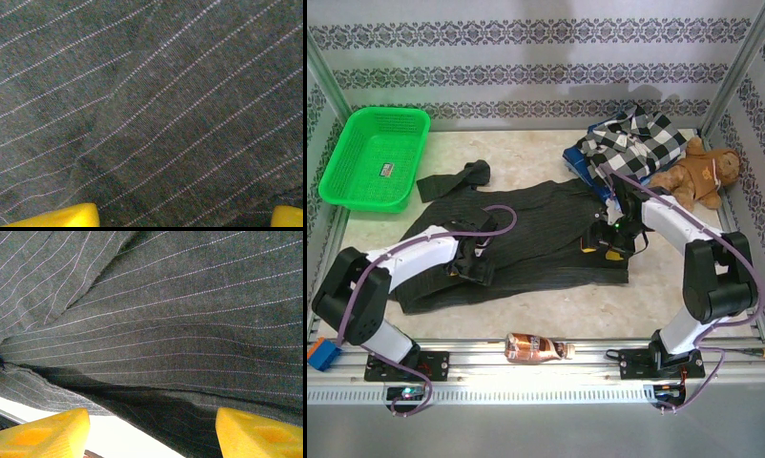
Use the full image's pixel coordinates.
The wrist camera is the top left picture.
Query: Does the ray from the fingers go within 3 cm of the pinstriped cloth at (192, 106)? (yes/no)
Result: No.
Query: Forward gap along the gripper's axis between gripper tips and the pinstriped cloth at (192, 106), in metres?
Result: 0.015 m.
